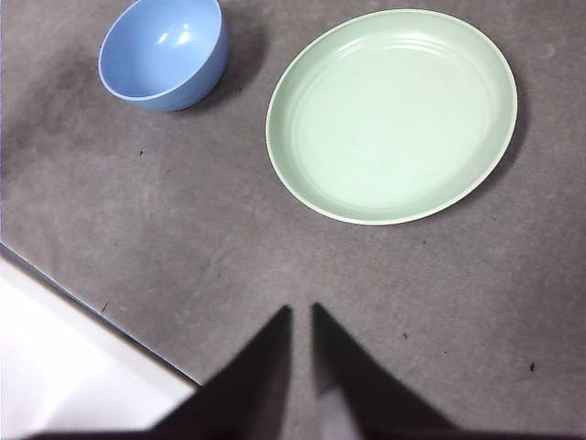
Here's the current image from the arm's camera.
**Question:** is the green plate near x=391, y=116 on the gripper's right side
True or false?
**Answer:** true

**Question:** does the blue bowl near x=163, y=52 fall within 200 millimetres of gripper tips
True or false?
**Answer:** false

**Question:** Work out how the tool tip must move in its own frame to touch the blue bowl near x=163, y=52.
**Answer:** left by 149 millimetres / up by 77 millimetres / forward by 383 millimetres

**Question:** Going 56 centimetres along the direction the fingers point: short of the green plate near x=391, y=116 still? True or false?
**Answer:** false

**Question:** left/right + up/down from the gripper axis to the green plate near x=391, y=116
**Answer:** right by 79 millimetres / up by 25 millimetres

